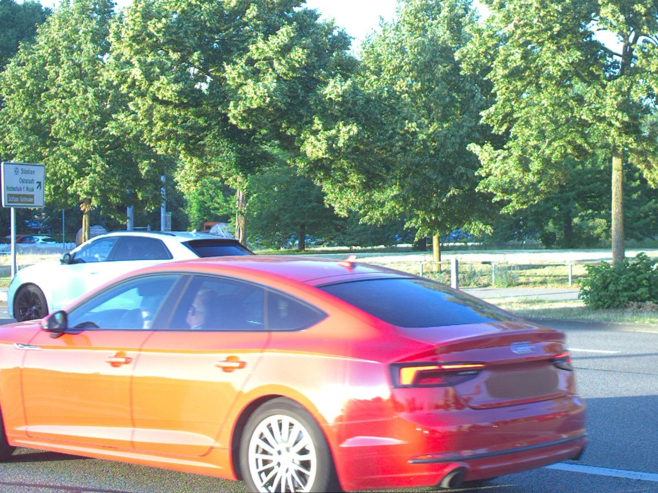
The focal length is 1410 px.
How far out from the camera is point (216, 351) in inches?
309

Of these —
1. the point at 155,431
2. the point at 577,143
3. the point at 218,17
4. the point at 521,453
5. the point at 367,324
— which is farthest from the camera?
the point at 218,17

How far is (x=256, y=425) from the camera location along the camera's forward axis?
7572 mm

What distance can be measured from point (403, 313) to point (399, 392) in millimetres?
482

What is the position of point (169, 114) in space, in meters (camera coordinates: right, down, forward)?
(-3.78, -3.12, 33.50)

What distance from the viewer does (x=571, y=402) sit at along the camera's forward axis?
7.01m

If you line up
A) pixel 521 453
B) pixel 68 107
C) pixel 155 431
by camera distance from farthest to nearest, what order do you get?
pixel 68 107 > pixel 155 431 > pixel 521 453

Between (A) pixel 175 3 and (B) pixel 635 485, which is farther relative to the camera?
(A) pixel 175 3

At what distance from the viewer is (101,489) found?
334 inches

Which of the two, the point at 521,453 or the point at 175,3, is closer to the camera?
the point at 521,453

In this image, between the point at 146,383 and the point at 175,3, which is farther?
the point at 175,3

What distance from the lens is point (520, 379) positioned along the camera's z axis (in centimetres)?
682

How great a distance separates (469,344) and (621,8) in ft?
62.3

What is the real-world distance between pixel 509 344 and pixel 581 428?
550 mm

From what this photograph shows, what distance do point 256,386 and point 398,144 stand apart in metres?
25.8

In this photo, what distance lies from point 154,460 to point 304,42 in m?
24.7

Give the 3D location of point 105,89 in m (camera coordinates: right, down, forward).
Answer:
(-6.83, -4.77, 43.11)

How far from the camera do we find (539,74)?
87.0 feet

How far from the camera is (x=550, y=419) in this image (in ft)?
22.6

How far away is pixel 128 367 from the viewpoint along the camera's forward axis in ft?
27.1

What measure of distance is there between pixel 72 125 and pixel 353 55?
44.4 feet

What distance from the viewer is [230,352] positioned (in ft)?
25.5

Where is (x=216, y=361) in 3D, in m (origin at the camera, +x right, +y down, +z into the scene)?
(-0.62, 0.63, 7.80)
